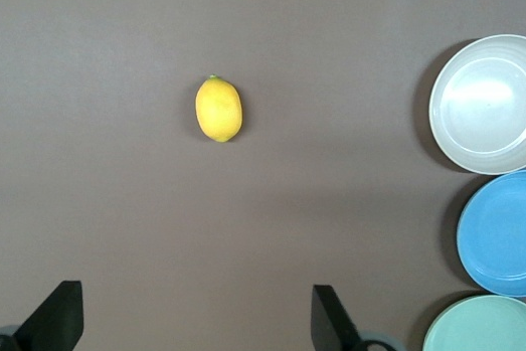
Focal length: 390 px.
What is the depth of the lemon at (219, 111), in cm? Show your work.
Physical size ≈ 8.7 cm
Edge pixels: (219, 77), (219, 141)
Apparent size = 141 − 77 = 64 px
Distance = focal length × physical size ÷ apparent size = 390 × 8.7 ÷ 64 = 53.0 cm
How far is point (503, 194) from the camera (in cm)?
58.0
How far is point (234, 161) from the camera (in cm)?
58.3
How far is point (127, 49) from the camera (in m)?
0.56
